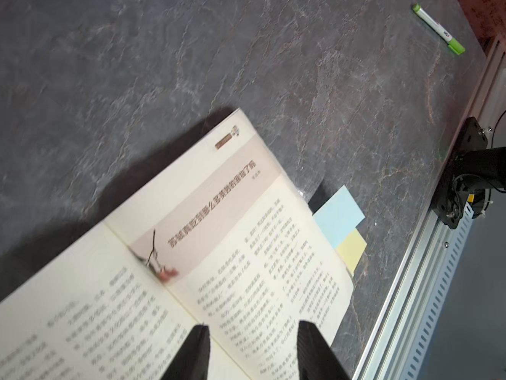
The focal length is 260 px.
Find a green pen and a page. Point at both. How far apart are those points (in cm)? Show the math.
Green pen: at (453, 44), depth ≈ 45.9 cm
Page: at (230, 240), depth ≈ 24.8 cm
Difference in the image plane ≈ 47.9 cm
Depth difference = 45.9 - 24.8 = 21.1 cm
Distance = sqrt(difference in the image plane^2 + depth difference^2) = sqrt(47.9^2 + 21.1^2) = 52.3 cm
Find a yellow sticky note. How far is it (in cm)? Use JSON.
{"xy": [349, 249], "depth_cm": 35.0}
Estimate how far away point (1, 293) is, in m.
0.199
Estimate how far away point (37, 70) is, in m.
0.212
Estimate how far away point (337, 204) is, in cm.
32.1
